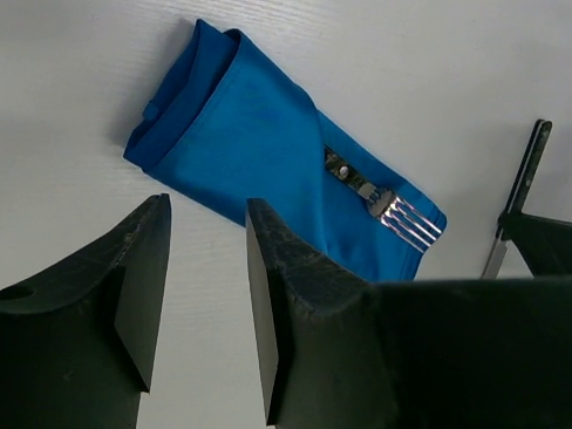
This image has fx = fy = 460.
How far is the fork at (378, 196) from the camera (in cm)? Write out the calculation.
Real size ≈ 2.0 cm
Edges: (367, 210), (385, 188)
Size in the image = √((385 − 367)² + (210 − 188)²) = 28 px
Depth = focal length × real size ÷ size in the image = 460 × 2.0 ÷ 28 = 32.9 cm
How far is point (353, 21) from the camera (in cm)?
28.4
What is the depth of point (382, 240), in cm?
33.2
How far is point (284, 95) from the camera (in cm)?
25.0
